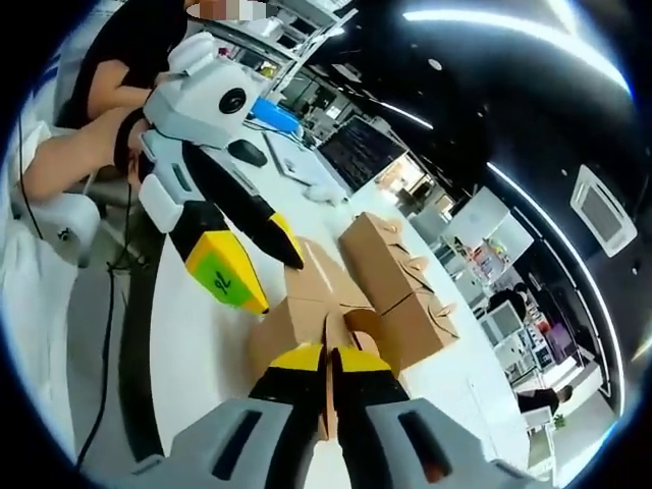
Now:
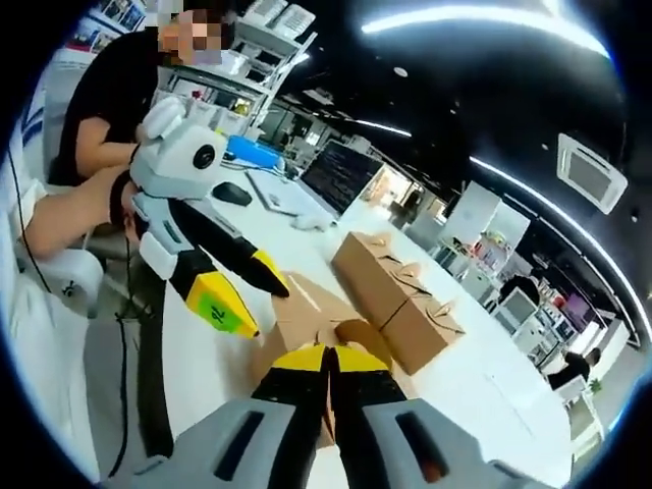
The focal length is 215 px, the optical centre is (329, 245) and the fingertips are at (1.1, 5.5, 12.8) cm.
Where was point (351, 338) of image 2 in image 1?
[360, 327]
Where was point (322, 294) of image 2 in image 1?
[338, 273]
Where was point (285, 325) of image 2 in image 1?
[295, 302]
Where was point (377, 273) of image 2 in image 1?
[386, 260]
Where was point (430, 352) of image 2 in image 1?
[426, 351]
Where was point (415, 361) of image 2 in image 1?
[410, 356]
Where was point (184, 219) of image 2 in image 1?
[198, 167]
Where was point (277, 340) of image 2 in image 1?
[283, 318]
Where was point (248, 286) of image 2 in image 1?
[259, 252]
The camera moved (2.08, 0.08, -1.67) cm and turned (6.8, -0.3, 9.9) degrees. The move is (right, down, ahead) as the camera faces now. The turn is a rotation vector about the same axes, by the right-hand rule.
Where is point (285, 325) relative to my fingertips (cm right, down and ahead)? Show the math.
Match in image 1: (295, 302)
Lens distortion: too large to triangulate
Estimated depth ~ 15.2 cm
Right of the camera ~ -3.3 cm
Down from the camera ~ 6.1 cm
From the fingertips = (right, down, depth) - fingertips = (-3.3, 6.1, 15.2) - (1.1, 5.5, 12.8) = (-4.4, 0.6, 2.4) cm
Would the fingertips close on that exact spot? no
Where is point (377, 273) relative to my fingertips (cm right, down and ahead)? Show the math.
Match in image 1: (386, 260)
Lens distortion: small
Corrected for the turn = (386, 260) rotated by (-6.8, 0.3, -9.9) degrees = (392, 276)
Parallax in x = 392 - 377 = 15 px
Pixels from centre = 392 - 329 = 63 px
Depth = (focal length * move right - pixels from centre * move ahead) / parallax = (215 * 2.08 - 63 * (-1.67)) / 15 = (447.2 - (-105.21)) / 15 = 552.41 / 15 = 36.8 cm
Right of the camera ~ 8.4 cm
Down from the camera ~ 4.9 cm
From the fingertips = (right, down, depth) - fingertips = (8.4, 4.9, 36.8) - (1.1, 5.5, 12.8) = (7.3, -0.6, 24.0) cm
Would the fingertips close on that exact spot? no
